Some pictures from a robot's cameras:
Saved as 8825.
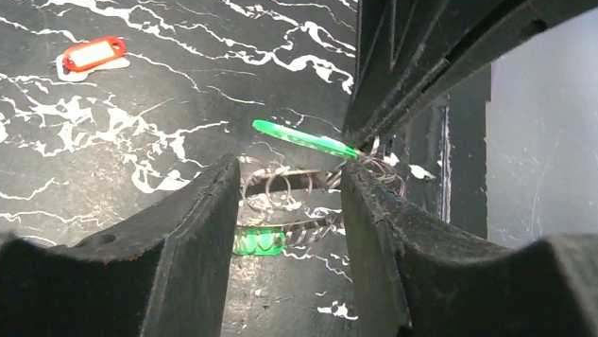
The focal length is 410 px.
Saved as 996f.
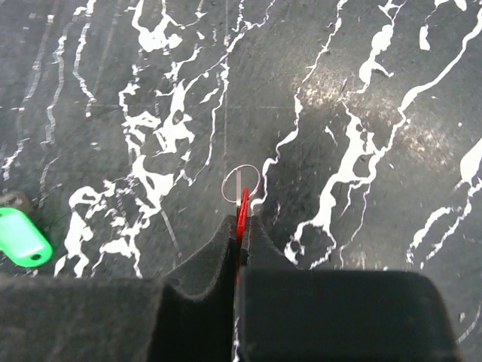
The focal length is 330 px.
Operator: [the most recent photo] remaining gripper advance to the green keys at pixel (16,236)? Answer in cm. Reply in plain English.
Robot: Looking down the gripper's axis, the fingertips are behind the green keys at pixel (16,236) by 2.7 cm.
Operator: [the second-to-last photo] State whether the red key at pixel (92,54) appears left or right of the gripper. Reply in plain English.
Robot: Aligning the TCP with the red key at pixel (92,54) requires a shift to the left.
